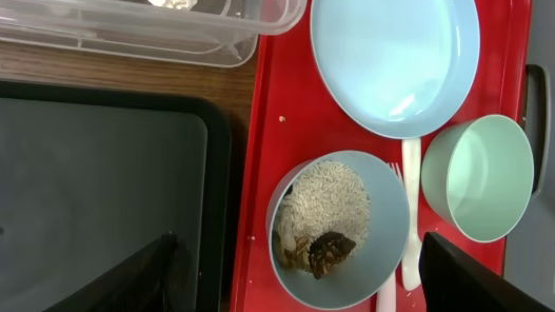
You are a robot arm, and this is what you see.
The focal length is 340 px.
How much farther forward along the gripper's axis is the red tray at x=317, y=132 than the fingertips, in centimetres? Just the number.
19
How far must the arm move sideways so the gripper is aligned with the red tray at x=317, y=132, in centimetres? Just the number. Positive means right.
+1
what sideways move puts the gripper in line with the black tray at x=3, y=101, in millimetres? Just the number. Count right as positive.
-182
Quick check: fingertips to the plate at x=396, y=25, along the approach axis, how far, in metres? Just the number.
0.26
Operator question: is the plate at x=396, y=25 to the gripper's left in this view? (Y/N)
N
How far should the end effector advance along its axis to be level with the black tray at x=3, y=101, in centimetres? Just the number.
12
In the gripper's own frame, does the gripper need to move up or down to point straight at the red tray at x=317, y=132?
down
